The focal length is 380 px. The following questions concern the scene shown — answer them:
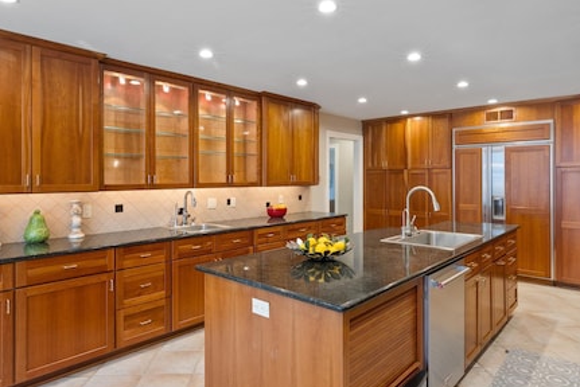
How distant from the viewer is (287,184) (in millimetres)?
4918

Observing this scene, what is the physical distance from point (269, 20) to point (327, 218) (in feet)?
9.39

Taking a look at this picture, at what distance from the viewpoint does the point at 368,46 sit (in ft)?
9.61

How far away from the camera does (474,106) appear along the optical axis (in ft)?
17.3

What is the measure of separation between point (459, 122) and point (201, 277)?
13.9 feet

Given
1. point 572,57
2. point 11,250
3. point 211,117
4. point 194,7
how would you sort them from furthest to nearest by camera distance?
point 211,117
point 572,57
point 11,250
point 194,7

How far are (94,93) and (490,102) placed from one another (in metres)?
4.71

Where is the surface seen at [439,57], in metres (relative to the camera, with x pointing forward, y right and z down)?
(3.18, 1.27, -1.16)

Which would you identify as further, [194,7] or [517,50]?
[517,50]

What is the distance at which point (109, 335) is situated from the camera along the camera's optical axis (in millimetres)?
2947

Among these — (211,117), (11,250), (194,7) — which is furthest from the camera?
(211,117)

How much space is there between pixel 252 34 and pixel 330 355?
216 cm

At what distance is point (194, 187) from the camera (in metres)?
3.90

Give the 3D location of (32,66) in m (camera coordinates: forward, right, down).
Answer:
(2.75, -1.88, -0.93)

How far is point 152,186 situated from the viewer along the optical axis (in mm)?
3571

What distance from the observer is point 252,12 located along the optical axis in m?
2.32

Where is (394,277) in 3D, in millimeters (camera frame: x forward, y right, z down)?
(1929, 527, 419)

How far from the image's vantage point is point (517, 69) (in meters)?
3.53

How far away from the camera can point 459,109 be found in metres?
5.44

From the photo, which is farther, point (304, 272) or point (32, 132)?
point (32, 132)

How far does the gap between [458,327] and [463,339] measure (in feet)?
0.59

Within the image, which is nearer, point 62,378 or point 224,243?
point 62,378

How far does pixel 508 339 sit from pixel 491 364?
1.94 feet
